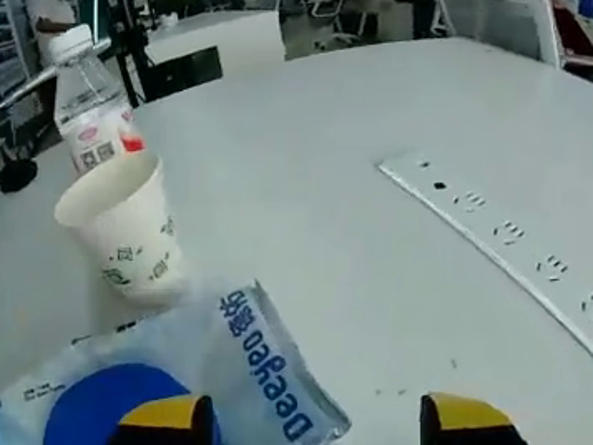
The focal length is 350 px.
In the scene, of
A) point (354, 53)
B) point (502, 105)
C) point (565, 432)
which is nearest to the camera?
point (565, 432)

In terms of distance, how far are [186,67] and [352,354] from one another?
6.469ft

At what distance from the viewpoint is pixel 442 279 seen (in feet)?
0.688

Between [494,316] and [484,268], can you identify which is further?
[484,268]

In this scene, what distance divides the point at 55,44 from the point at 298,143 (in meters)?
0.264

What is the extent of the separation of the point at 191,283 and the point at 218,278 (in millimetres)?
20

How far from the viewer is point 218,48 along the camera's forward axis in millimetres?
1792

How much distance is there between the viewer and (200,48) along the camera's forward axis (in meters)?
1.755

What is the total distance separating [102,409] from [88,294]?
0.395 feet

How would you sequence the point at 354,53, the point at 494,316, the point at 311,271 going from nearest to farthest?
the point at 494,316 < the point at 311,271 < the point at 354,53

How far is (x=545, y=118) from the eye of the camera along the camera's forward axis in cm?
38.1

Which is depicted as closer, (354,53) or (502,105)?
(502,105)

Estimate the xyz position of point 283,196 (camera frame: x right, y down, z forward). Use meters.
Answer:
(-0.011, -0.022, 0.304)

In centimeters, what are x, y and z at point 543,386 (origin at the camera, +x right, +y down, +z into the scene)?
(13.3, 8.6, 14.0)

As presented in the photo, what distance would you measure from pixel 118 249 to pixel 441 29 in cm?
311.8

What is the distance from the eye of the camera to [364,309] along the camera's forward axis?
202mm

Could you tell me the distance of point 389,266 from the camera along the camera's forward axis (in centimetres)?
22.6

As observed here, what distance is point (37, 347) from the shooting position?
20.6cm

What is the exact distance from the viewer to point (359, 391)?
0.163 m

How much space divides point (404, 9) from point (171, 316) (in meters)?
4.210

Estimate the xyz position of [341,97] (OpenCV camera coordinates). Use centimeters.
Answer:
(6.2, -17.8, 47.5)

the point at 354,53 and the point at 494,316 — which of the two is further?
the point at 354,53

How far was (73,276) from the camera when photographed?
26.4 centimetres
